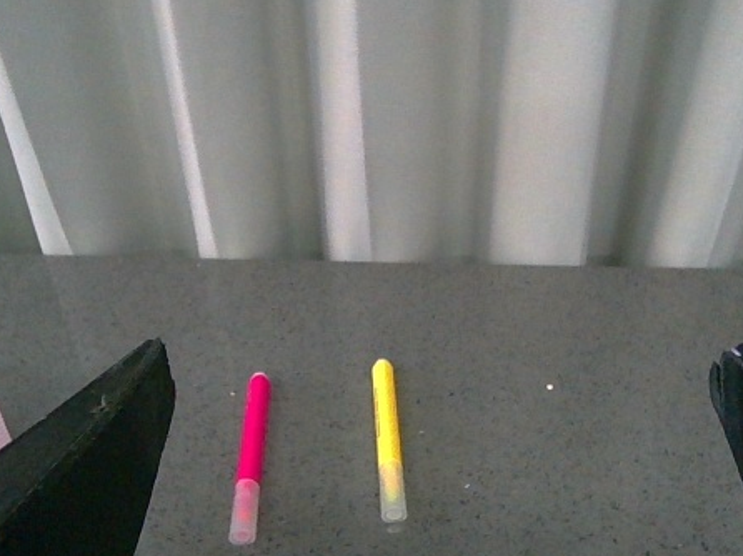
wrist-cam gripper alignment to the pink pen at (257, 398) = Left 3.8 in and down 11.2 in
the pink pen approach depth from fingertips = 10.6 in
